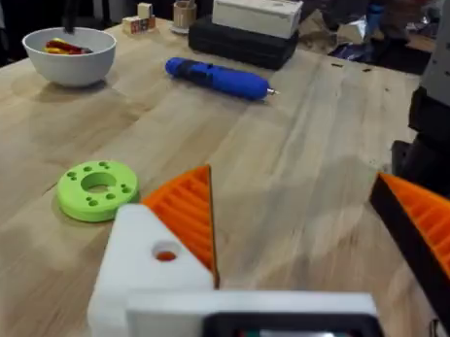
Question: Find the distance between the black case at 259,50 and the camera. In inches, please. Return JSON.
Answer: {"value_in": 30.6}

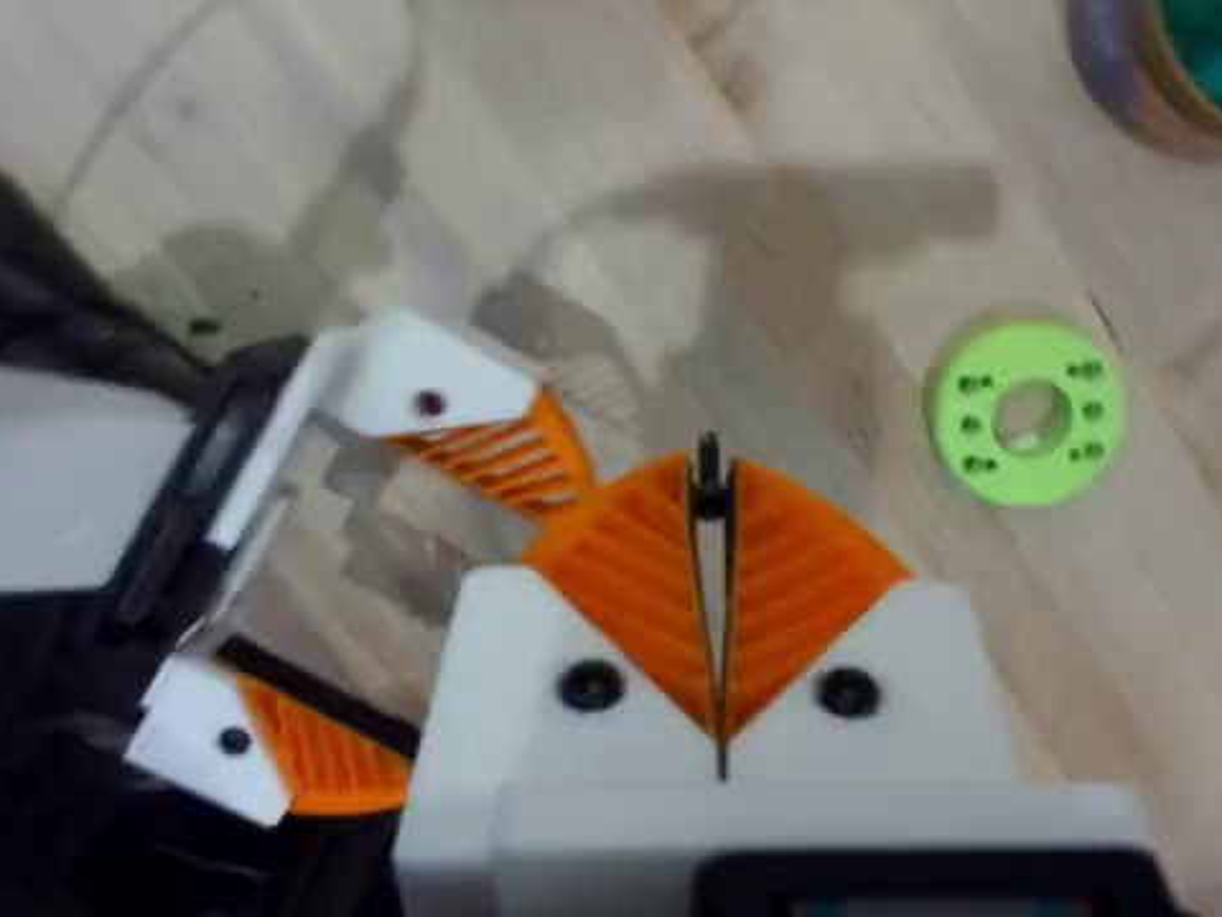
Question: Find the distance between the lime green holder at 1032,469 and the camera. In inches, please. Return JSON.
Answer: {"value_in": 17.4}

